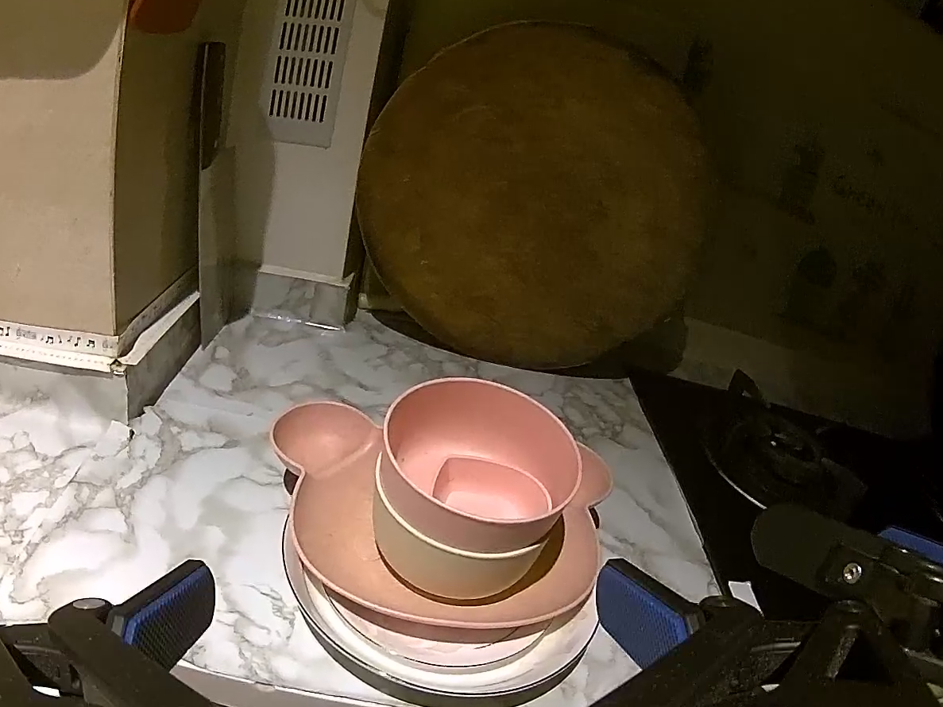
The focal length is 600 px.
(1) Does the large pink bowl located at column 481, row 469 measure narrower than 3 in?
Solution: no
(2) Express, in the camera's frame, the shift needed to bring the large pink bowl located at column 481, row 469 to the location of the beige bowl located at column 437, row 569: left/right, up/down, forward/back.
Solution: 1.1 in to the left, then 2.0 in down, then 1.7 in back
